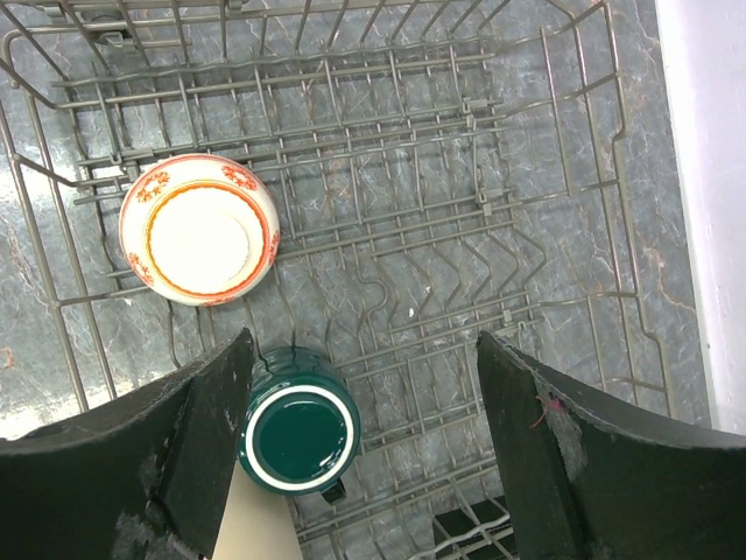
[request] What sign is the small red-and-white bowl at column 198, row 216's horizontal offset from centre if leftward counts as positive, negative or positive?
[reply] positive
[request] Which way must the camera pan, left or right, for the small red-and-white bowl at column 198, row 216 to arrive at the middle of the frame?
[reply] left
